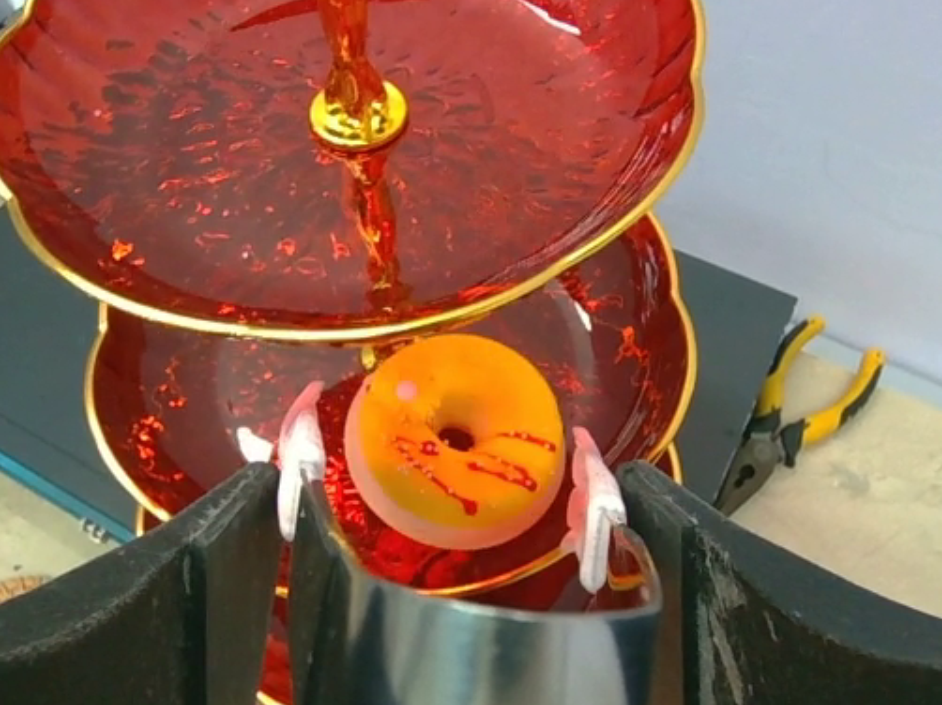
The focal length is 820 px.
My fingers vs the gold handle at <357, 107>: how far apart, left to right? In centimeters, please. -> 2 cm left
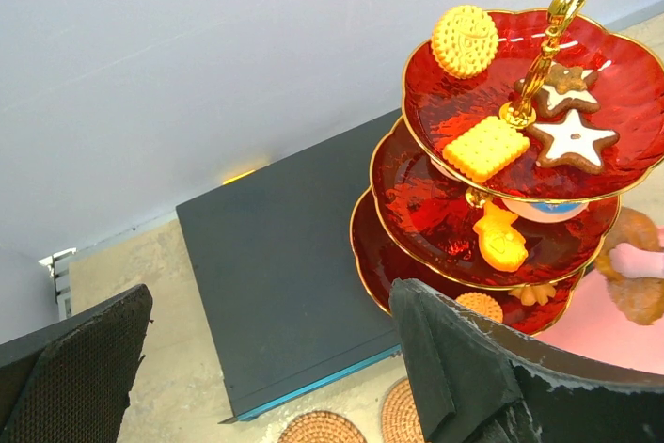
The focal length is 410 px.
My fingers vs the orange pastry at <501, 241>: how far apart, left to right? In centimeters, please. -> 17 cm right
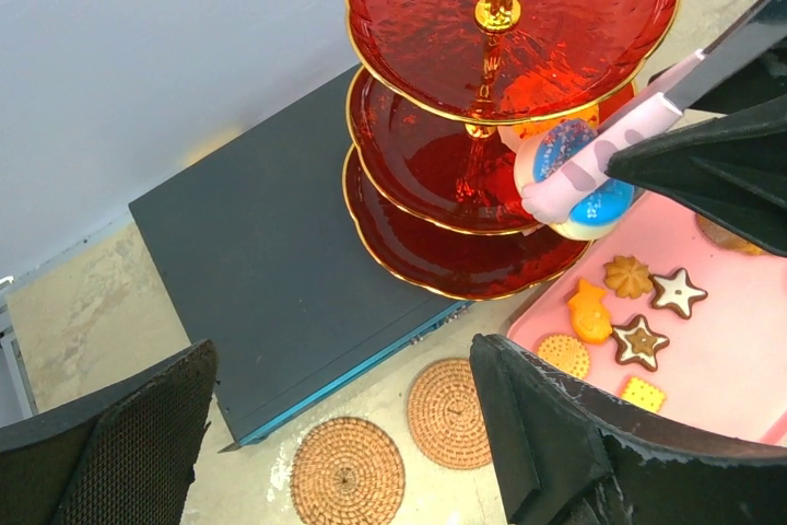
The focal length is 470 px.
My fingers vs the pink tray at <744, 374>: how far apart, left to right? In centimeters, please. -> 34 cm right
